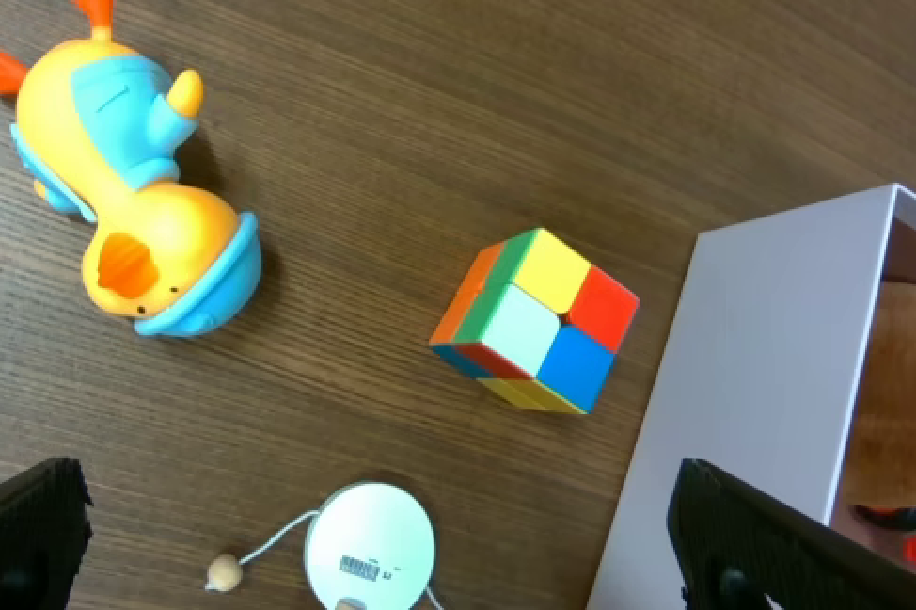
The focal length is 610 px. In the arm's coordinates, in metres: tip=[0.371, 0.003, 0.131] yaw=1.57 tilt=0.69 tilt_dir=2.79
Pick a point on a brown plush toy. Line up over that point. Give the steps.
Brown plush toy: at (913, 465)
Going straight down, the gripper lands at: (272, 425)
Gap right in the picture: about 0.228 m
Gap up in the picture: about -0.011 m
Picture right, in the arm's axes = (cos(yaw), sin(yaw)) = (cos(1.57), sin(1.57)) = (0.001, 1.000)
Picture up, in the arm's axes = (-sin(yaw), cos(yaw)) = (-1.000, 0.001)
Move = gap right * picture right + gap up * picture up = 0.228 * (0.001, 1.000) + (-0.011) * (-1.000, 0.001) = (0.011, 0.228) m
Target = tip + move = (0.371, 0.003) + (0.011, 0.228) = (0.382, 0.231) m
Length of the move = sqrt(0.011^2 + 0.228^2) = 0.228 m
Lined up before the move (within 0.02 m)? 0.228 >= 0.02, so no
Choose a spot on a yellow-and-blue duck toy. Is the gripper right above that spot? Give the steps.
Yellow-and-blue duck toy: at (106, 113)
Going straight down, the gripper lands at: (272, 425)
Gap right in the picture: about -0.061 m
Gap up in the picture: about 0.096 m
Picture right, in the arm's axes = (cos(yaw), sin(yaw)) = (cos(1.57), sin(1.57)) = (0.001, 1.000)
Picture up, in the arm's axes = (-sin(yaw), cos(yaw)) = (-1.000, 0.001)
Move = gap right * picture right + gap up * picture up = -0.061 * (0.001, 1.000) + 0.096 * (-1.000, 0.001) = (-0.096, -0.061) m
Target = tip + move = (0.371, 0.003) + (-0.096, -0.061) = (0.275, -0.058) m
Length of the move = sqrt((-0.096)^2 + (-0.061)^2) = 0.114 m
Lined up (within 0.02 m)? 0.114 >= 0.02, so no
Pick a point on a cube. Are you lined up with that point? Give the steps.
Cube: at (533, 328)
Going straight down, the gripper lands at: (272, 425)
Gap right in the picture: about 0.084 m
Gap up in the picture: about 0.036 m
Picture right, in the arm's axes = (cos(yaw), sin(yaw)) = (cos(1.57), sin(1.57)) = (0.001, 1.000)
Picture up, in the arm's axes = (-sin(yaw), cos(yaw)) = (-1.000, 0.001)
Move = gap right * picture right + gap up * picture up = 0.084 * (0.001, 1.000) + 0.036 * (-1.000, 0.001) = (-0.036, 0.084) m
Target = tip + move = (0.371, 0.003) + (-0.036, 0.084) = (0.335, 0.087) m
Length of the move = sqrt((-0.036)^2 + 0.084^2) = 0.091 m
Lined up (within 0.02 m)? 0.091 >= 0.02, so no
